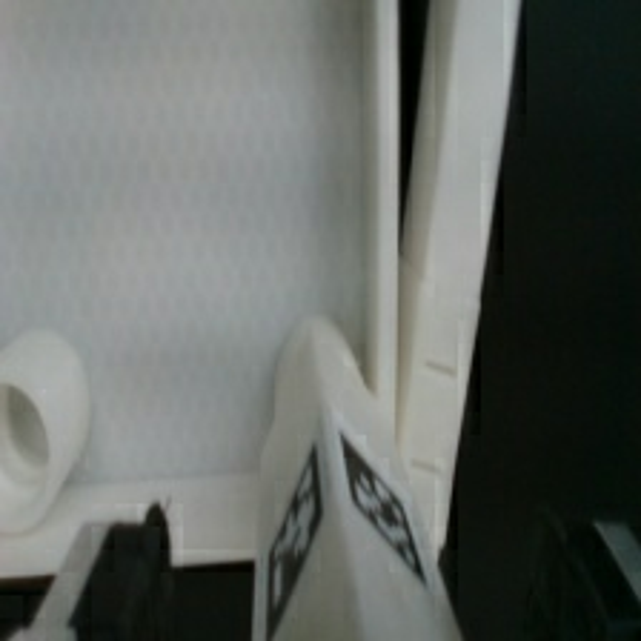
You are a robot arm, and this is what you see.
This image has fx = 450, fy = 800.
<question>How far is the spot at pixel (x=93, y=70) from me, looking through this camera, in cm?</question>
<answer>Estimated at 16.0 centimetres.</answer>
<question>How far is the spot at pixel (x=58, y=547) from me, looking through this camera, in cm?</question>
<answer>Estimated at 15.6 centimetres.</answer>
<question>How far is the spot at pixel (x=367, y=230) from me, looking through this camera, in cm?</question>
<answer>Estimated at 16.8 centimetres.</answer>
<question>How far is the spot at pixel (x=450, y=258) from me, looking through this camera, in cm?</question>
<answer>Estimated at 15.3 centimetres.</answer>
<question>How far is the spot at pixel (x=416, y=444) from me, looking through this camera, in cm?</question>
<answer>Estimated at 16.1 centimetres.</answer>
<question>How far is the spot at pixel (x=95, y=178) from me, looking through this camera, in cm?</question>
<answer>Estimated at 16.5 centimetres.</answer>
